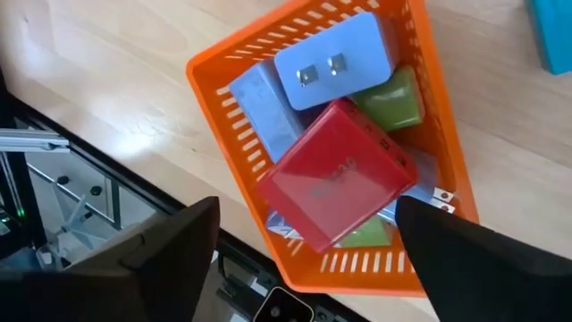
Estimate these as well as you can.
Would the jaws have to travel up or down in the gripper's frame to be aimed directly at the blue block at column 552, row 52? up
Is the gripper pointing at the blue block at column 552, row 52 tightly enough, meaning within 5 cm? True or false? false
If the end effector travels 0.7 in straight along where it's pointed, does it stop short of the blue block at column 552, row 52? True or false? true
